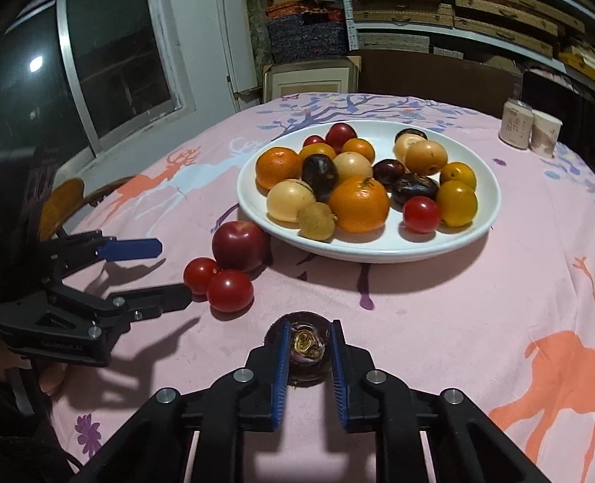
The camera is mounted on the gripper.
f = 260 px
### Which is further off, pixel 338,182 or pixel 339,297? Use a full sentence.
In this photo, of pixel 338,182 and pixel 339,297, the more distant one is pixel 338,182.

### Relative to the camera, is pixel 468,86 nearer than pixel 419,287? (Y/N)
N

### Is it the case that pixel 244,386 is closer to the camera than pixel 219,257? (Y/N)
Y

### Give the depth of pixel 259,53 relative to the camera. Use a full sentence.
The distance between the lens and pixel 259,53 is 1.380 metres.

